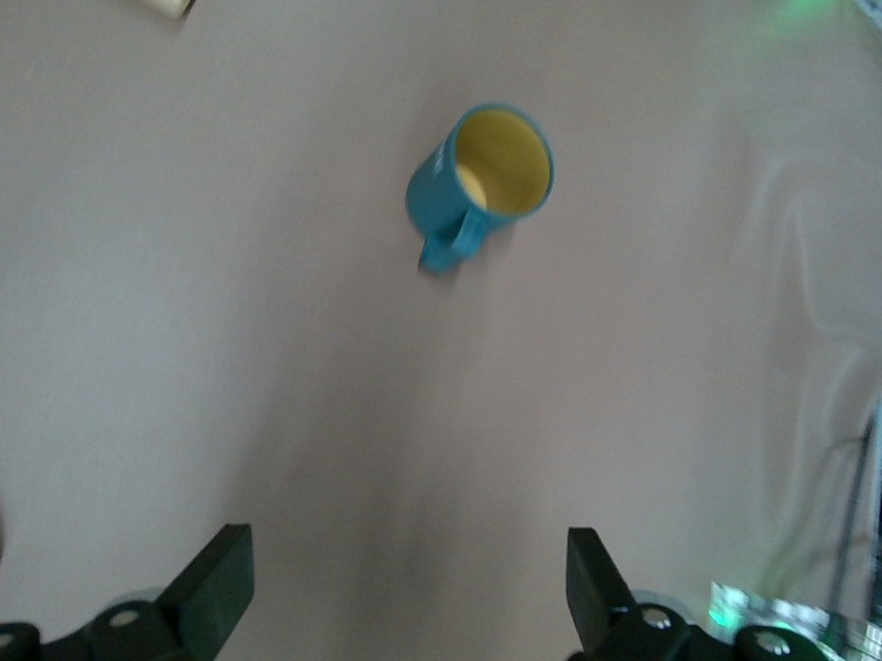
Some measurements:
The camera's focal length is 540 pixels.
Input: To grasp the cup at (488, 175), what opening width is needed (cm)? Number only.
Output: 6.8
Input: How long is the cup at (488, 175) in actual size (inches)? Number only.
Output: 4.6
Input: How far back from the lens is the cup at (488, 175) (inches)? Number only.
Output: 17.1
